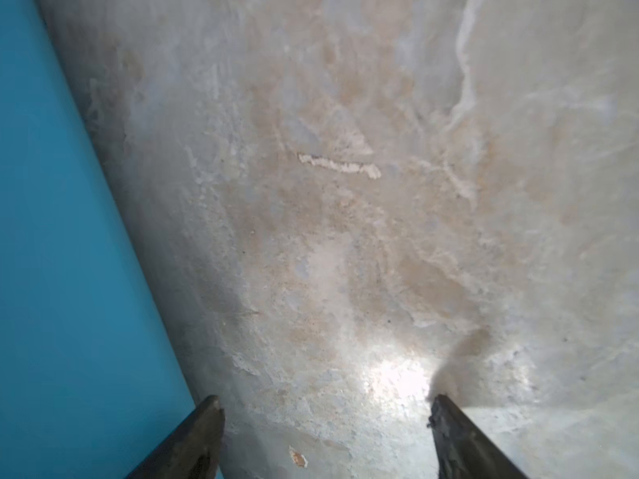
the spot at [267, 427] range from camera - 12.6cm
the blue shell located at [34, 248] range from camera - 8.0cm
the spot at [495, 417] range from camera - 8.9cm
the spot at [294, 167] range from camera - 9.3cm
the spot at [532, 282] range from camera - 7.7cm
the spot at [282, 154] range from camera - 9.4cm
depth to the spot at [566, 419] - 8.2cm
